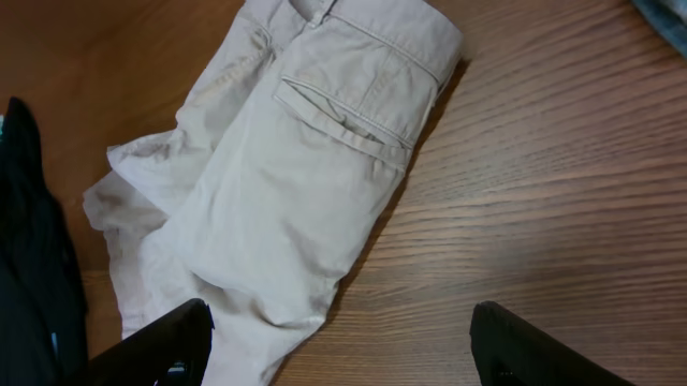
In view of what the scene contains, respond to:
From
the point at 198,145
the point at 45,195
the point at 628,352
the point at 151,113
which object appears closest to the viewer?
the point at 628,352

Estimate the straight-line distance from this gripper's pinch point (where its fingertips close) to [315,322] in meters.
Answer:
0.246

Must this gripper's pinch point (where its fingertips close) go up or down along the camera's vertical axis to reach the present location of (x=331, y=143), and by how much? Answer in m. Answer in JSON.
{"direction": "up", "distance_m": 0.073}

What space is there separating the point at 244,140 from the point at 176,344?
0.785 feet

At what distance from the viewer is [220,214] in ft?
1.053

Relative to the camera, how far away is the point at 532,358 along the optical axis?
0.216 ft

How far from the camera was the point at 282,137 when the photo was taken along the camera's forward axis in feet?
0.918

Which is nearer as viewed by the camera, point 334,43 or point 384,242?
point 334,43

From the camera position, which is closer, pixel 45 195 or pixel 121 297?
pixel 121 297

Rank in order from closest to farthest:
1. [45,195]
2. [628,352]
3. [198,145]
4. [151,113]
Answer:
[628,352]
[198,145]
[151,113]
[45,195]

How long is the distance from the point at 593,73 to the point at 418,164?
0.151 m

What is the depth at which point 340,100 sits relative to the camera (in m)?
0.266

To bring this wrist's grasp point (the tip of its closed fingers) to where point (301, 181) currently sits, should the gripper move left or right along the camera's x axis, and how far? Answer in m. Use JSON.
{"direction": "left", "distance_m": 0.032}

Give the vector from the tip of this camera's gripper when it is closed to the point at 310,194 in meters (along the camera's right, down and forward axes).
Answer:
(-0.024, -0.032, 0.191)

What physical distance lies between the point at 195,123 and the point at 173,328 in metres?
0.313

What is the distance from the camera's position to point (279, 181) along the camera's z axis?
28.9 centimetres

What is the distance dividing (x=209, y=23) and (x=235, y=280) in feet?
1.111

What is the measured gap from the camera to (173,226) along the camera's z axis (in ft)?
1.142

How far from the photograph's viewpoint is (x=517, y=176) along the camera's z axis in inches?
11.24

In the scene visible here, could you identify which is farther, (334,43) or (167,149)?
(167,149)

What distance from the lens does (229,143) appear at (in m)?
0.310

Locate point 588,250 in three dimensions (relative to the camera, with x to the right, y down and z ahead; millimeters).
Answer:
(188, 45, 261)

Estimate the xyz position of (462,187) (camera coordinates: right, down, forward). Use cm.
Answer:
(10.6, -0.4, 30.4)

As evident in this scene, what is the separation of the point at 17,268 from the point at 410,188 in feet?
2.105

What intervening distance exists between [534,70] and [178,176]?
339 millimetres

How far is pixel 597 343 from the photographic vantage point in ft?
0.836

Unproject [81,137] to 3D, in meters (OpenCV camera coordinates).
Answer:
(-0.428, -0.089, 0.569)
